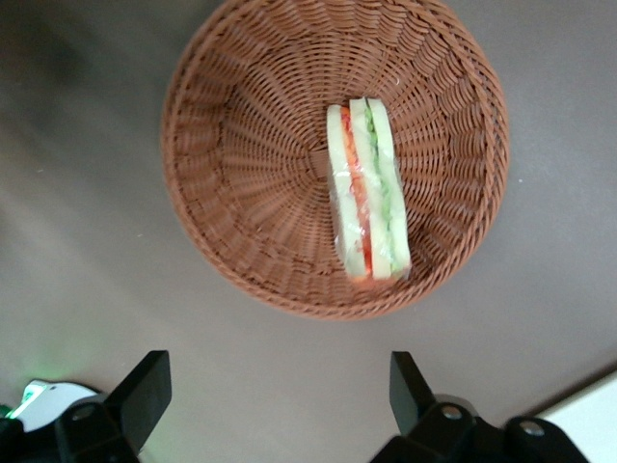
Q1. Is the strip of image to the left of the round reddish-brown wicker basket at pixel x=207, y=183 wider than the strip to its right?
A1. No

Q2. Suppose a hand presses on the camera-view right side of the sandwich and shoves it sideways; will the sandwich go toward the gripper or away from the gripper?
A2. Toward the gripper

